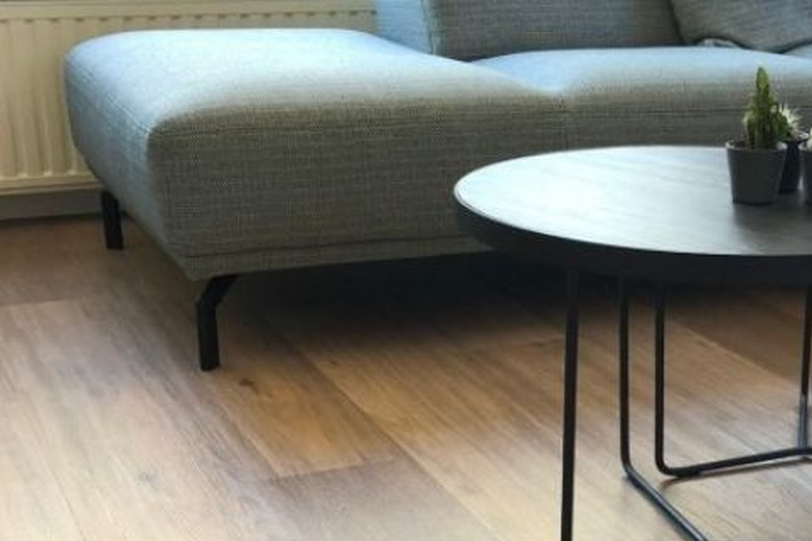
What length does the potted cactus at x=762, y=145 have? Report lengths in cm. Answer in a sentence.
From one end to the other, the potted cactus at x=762, y=145 is roughly 17cm.

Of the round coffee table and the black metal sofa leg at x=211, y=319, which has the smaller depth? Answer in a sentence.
Of the two, the round coffee table and the black metal sofa leg at x=211, y=319, the one nearest the camera is the round coffee table.

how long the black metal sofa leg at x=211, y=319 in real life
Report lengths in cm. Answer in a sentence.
The overall length of the black metal sofa leg at x=211, y=319 works out to 16cm.

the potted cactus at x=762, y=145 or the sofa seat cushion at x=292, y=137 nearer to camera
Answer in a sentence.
Of the sofa seat cushion at x=292, y=137 and the potted cactus at x=762, y=145, the one nearer the lens is the potted cactus.

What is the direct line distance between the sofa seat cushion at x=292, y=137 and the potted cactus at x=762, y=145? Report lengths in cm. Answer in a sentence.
The estimated distance from the potted cactus at x=762, y=145 to the sofa seat cushion at x=292, y=137 is 109cm.

